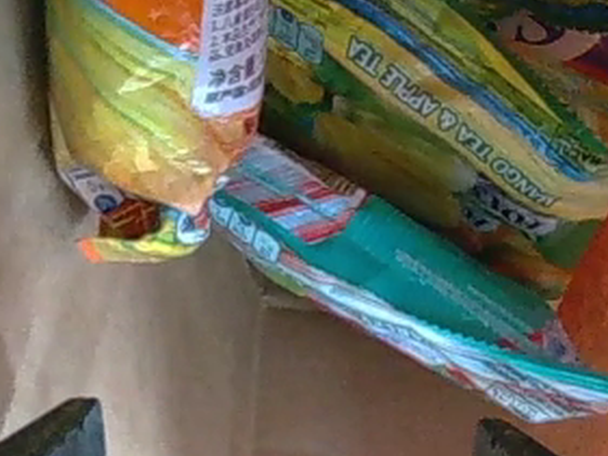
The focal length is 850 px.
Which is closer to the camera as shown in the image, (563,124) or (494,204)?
(563,124)

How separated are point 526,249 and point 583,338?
0.073 metres

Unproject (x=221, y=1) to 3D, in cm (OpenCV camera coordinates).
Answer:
(-1.2, -3.2, 12.6)

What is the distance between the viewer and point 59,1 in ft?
0.425

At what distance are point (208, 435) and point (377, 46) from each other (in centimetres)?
13.7

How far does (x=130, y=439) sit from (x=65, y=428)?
0.090m

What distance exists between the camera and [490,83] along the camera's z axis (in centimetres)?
22.3

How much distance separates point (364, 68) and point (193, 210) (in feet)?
0.326

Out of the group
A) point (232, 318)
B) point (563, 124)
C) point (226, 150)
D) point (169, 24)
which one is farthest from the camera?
point (232, 318)

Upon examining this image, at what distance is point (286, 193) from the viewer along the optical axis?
0.224 metres

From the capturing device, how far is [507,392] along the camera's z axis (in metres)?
0.216

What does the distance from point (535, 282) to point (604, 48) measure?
77mm

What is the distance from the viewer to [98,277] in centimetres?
18.6

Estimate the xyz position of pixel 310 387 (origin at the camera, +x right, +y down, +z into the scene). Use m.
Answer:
(0.003, 0.065, 0.336)

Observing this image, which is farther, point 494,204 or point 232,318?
point 232,318

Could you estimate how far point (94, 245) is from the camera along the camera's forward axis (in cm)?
15.7

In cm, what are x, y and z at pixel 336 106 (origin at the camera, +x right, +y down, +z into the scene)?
(0.9, -3.4, 25.1)

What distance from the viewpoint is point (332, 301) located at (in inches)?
9.37

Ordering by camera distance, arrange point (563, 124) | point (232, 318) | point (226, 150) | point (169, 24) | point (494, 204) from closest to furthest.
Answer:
point (169, 24)
point (226, 150)
point (563, 124)
point (494, 204)
point (232, 318)

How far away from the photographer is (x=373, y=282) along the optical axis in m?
0.215

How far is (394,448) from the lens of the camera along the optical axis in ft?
1.056

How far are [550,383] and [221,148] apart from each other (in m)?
0.110
